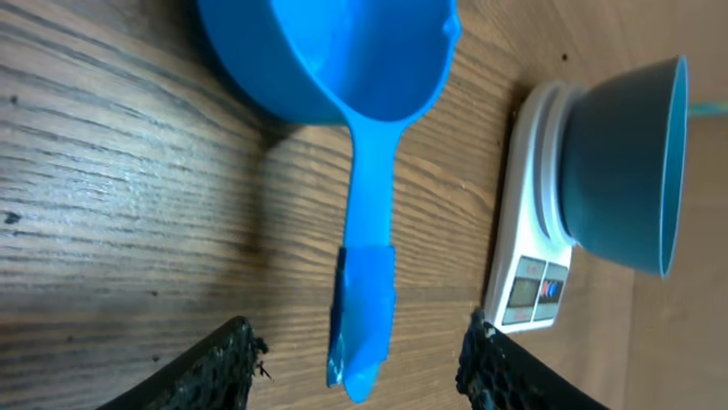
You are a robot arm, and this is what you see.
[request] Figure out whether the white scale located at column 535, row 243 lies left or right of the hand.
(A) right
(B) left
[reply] (A)
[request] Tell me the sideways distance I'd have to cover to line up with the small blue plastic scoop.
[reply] Left 1.1 centimeters.
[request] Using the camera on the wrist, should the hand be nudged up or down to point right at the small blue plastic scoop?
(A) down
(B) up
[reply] (B)
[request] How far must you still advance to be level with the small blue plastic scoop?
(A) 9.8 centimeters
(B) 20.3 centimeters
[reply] (A)
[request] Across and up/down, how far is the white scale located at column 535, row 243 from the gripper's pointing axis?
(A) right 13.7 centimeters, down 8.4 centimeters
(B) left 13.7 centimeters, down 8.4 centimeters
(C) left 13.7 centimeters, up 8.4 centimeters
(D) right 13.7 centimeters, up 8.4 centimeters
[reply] (A)
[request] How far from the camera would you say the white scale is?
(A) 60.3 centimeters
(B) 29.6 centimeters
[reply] (B)
